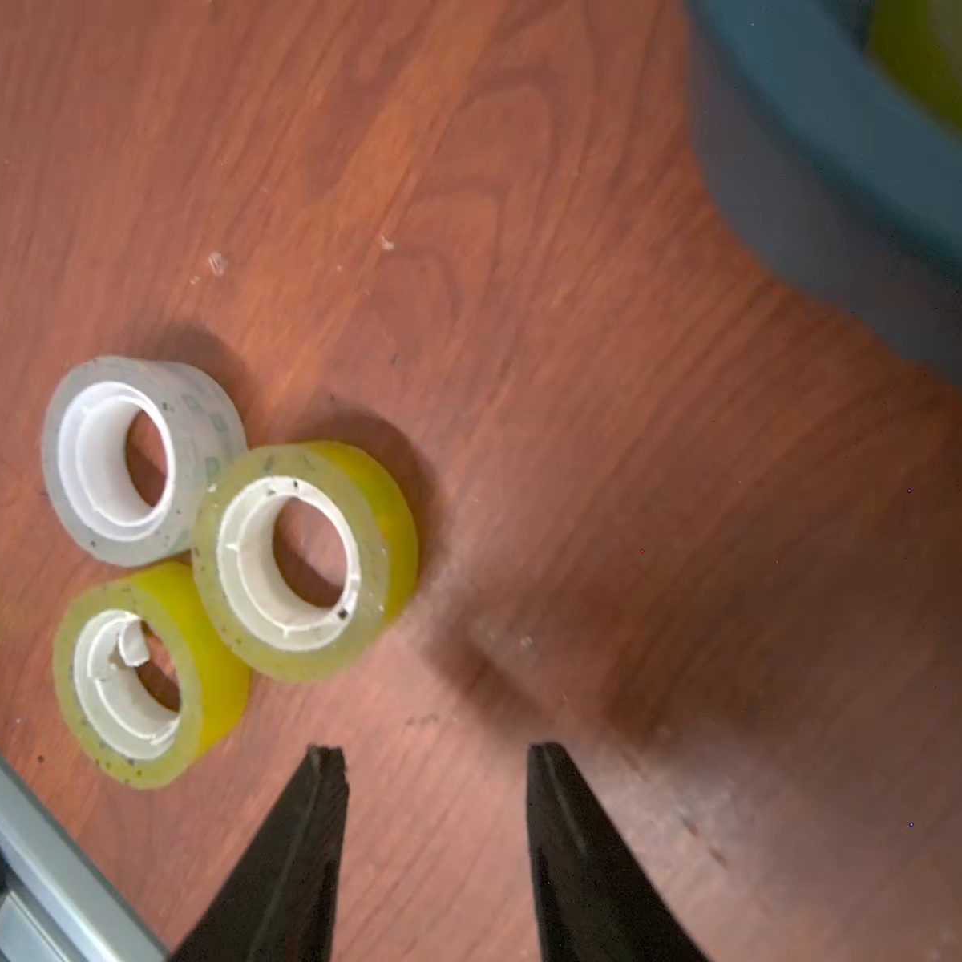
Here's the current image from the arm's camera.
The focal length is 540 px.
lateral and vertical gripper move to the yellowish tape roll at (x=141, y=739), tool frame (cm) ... 7.8 left, 2.9 down
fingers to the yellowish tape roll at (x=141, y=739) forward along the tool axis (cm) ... 3.1
